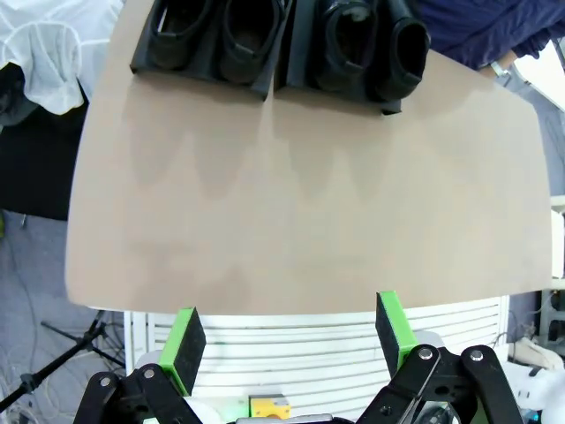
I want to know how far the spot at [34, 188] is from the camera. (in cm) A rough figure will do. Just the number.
79
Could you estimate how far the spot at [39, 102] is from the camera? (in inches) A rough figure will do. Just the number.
31
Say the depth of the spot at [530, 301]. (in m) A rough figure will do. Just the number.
1.90
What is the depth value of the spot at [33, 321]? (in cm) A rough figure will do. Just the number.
106
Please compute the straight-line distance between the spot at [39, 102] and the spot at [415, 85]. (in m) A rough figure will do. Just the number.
1.10
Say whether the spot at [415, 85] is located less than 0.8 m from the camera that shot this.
yes
